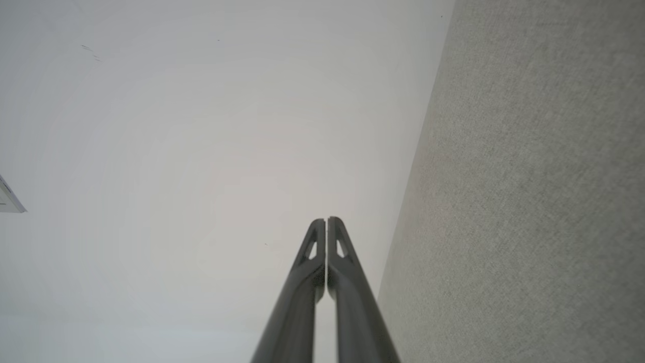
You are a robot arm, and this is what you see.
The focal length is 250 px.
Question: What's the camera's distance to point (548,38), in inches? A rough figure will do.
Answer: ~6 in

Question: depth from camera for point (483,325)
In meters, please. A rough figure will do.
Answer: ~0.20 m

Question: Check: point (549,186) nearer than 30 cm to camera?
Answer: yes

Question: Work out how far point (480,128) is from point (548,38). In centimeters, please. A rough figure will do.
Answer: ~8 cm

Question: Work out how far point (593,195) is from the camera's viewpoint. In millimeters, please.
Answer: ~122 mm

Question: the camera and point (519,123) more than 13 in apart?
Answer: no

